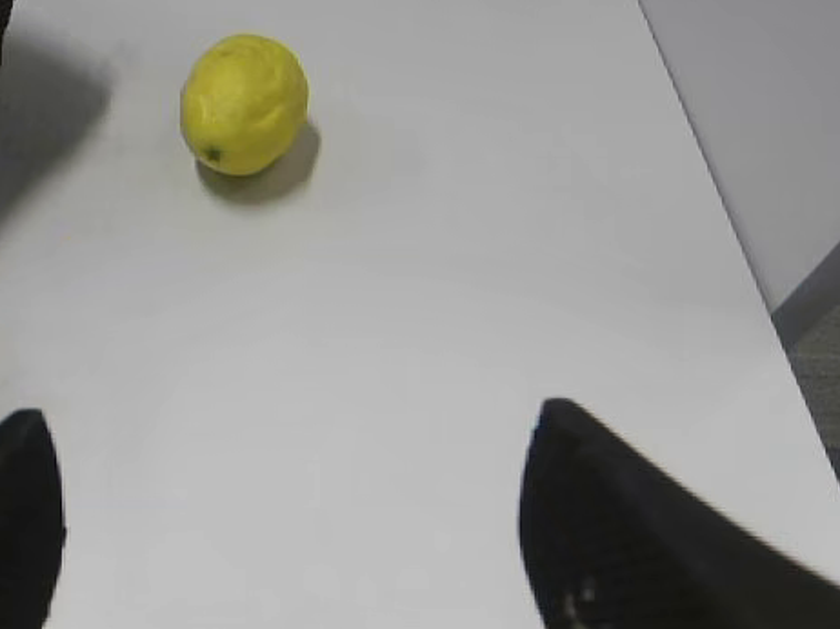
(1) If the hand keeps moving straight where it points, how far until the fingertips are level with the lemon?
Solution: 319 millimetres
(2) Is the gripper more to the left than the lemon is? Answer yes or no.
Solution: no
